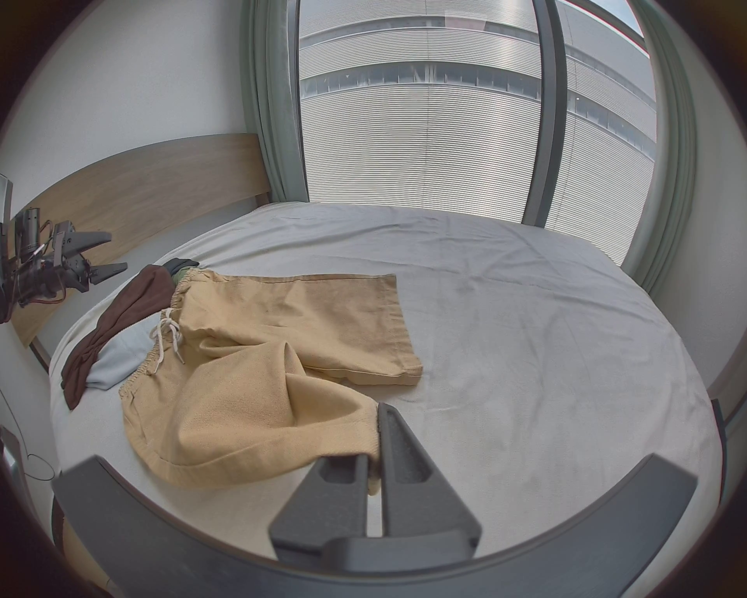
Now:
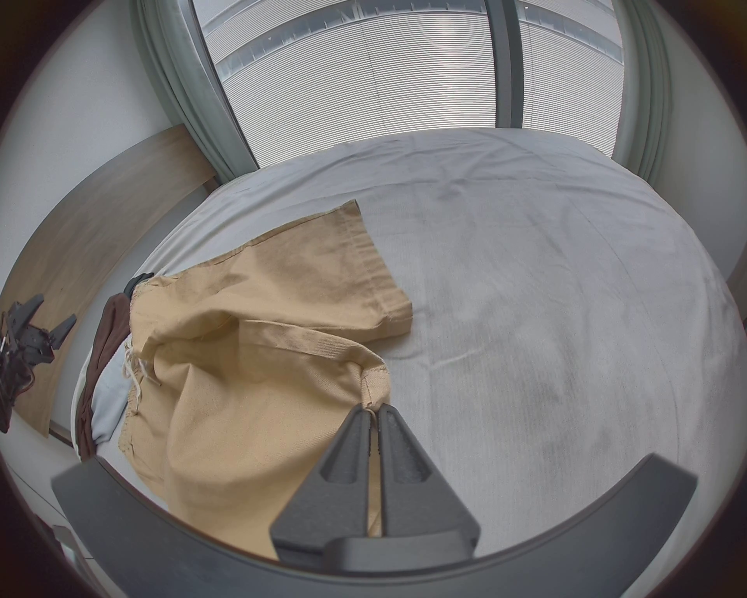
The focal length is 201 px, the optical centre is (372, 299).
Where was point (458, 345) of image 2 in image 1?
[446, 401]
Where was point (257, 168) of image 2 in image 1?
[307, 199]
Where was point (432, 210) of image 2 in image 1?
[450, 299]
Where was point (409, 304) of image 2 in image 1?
[421, 367]
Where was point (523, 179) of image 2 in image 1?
[527, 285]
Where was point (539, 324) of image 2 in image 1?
[503, 399]
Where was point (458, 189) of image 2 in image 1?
[474, 285]
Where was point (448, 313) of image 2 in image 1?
[444, 379]
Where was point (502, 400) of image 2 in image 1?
[467, 441]
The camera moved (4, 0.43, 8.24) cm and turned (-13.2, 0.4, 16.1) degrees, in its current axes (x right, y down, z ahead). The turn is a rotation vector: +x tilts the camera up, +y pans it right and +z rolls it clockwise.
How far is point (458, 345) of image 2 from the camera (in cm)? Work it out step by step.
Match in image 1: (446, 401)
Lens distortion: too large to triangulate
Depth: about 14.1 cm
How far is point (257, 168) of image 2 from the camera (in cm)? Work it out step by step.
Match in image 1: (307, 199)
Lens distortion: too large to triangulate
Depth: about 89.1 cm
